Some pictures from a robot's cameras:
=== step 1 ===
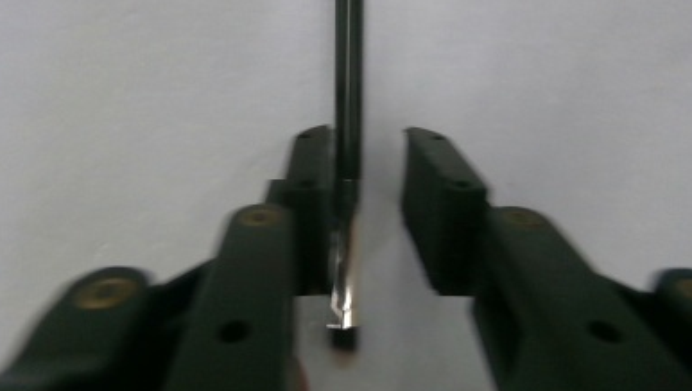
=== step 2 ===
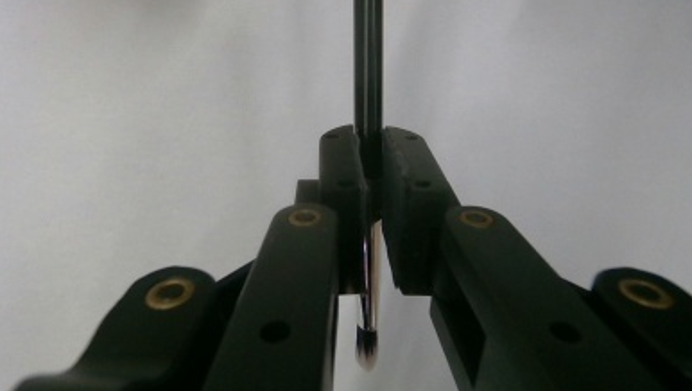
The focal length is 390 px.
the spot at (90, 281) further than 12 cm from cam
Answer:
yes
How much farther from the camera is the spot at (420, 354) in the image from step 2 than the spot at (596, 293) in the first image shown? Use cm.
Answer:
9.8 cm
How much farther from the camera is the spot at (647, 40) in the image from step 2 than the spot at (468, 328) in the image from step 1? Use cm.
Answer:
5.8 cm
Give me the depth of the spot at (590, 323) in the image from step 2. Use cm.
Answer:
5.5 cm
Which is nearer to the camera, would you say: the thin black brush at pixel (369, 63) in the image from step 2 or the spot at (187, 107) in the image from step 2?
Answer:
the thin black brush at pixel (369, 63) in the image from step 2
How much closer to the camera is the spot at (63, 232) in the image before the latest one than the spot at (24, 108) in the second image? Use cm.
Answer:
7.2 cm
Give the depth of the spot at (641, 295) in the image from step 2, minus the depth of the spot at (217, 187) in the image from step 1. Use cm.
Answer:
-4.7 cm
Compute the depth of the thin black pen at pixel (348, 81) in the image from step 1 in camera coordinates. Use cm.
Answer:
10.6 cm
